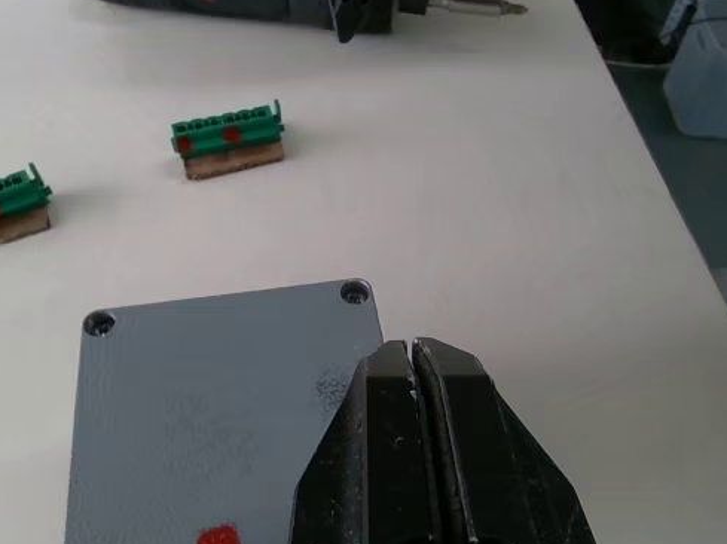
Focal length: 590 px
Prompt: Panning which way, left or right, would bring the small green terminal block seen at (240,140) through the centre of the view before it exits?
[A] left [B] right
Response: A

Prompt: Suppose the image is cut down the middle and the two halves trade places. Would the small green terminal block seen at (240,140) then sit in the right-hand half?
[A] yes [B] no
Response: A

